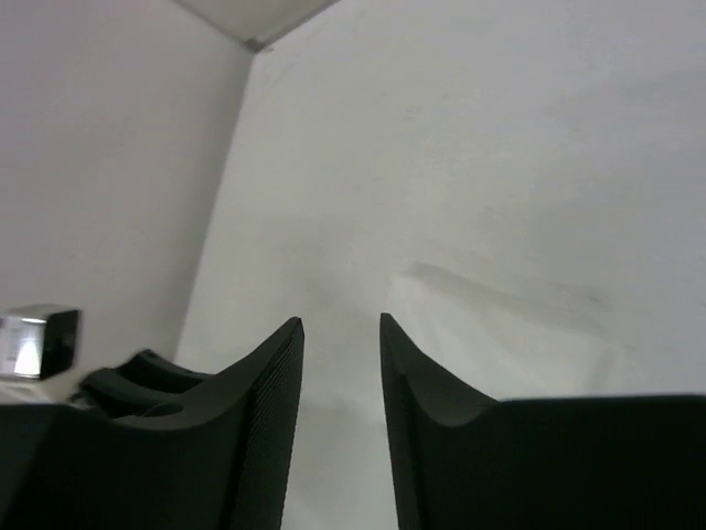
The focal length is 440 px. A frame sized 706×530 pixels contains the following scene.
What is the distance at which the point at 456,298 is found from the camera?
33.1cm

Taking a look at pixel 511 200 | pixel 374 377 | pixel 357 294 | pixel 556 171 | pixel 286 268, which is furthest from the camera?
pixel 286 268

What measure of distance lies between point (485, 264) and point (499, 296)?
0.088 ft

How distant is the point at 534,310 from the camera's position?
28.4cm

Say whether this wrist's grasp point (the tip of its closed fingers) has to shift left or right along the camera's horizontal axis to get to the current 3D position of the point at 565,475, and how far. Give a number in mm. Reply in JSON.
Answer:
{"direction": "right", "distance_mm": 22}

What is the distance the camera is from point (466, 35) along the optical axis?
389mm

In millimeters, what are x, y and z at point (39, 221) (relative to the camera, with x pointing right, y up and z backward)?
(-466, 70, -632)

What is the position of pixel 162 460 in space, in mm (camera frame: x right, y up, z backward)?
(-24, -24, -53)

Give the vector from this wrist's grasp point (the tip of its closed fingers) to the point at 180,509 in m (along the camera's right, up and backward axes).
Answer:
(-0.019, -0.014, 0.090)

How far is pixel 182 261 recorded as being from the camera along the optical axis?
0.780 m

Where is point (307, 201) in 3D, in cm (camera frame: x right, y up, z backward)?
(-5.7, 8.0, -51.8)

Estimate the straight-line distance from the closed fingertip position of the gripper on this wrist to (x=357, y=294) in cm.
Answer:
26.4

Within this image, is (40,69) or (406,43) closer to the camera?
(406,43)

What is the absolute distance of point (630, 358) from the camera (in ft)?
0.779

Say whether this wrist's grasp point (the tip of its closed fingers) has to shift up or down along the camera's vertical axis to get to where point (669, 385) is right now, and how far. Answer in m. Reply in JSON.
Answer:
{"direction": "down", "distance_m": 0.041}

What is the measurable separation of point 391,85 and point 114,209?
0.504m

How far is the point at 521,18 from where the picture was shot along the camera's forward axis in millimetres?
347

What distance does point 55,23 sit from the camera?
631 millimetres

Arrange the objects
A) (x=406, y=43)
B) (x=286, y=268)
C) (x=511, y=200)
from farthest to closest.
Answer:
1. (x=286, y=268)
2. (x=406, y=43)
3. (x=511, y=200)

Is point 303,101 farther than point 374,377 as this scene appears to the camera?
Yes

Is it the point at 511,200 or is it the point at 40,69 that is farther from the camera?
the point at 40,69

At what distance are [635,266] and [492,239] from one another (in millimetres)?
97

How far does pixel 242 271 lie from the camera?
59.7cm

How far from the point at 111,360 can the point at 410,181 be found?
59.7 centimetres

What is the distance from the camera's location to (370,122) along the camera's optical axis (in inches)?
18.25

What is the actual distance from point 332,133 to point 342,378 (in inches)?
11.18
